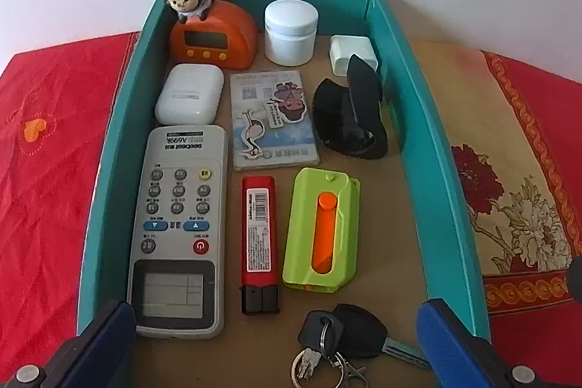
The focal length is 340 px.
If this photo were mirrored top-to-bottom, would the green cutter appear on the right or left of the orange monkey clock? Right.
If a robot used the orange monkey clock's position as its estimate of where the green cutter is, which way would that estimate be off in the image, right or left? Left.
If someone accidentally deleted half the image and the grey remote survived, which half went, right or left? Right.
In a coordinate system for this image where y increases upward, would the white jar get a higher y value than the green cutter? Yes.
Should a planner that only sees the right half of the picture be able to grasp the grey remote? No.
